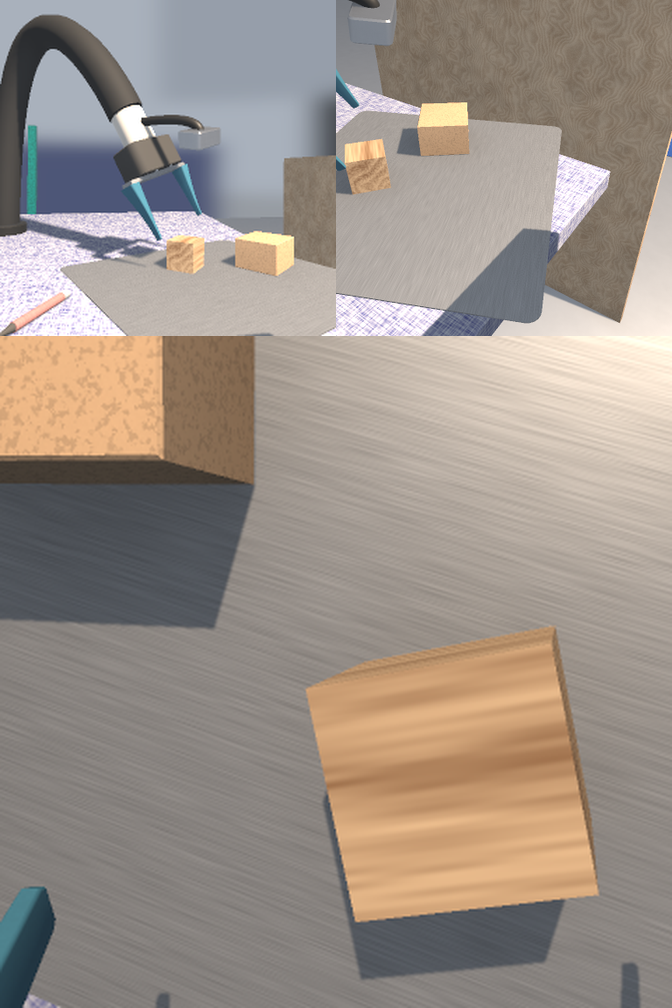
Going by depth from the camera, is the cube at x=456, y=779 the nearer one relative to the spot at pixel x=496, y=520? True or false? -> true
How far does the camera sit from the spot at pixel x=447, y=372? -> ~6.6 inches
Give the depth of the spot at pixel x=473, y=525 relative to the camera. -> ~6.7 inches
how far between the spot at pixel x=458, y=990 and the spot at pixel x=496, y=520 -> ~4.2 inches
